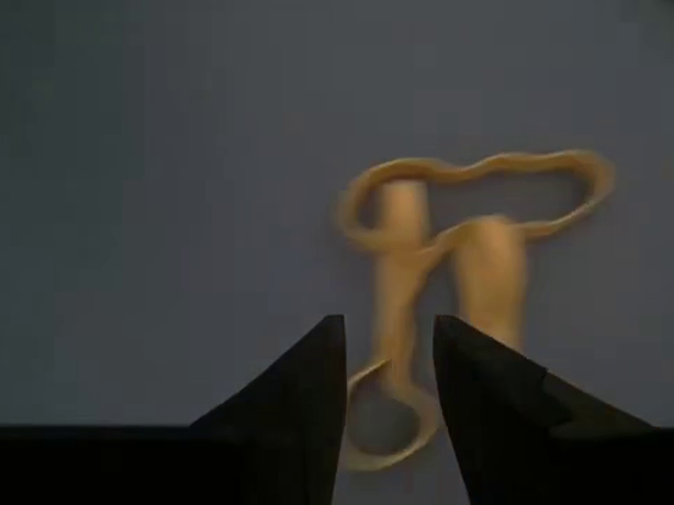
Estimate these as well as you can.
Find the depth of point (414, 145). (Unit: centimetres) around 27.7 cm
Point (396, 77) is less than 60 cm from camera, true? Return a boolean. true
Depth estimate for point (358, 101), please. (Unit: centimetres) around 29.3 cm
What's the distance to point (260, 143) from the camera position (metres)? around 0.290 m
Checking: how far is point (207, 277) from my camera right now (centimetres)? around 26.2 cm
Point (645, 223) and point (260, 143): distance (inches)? around 9.0 in
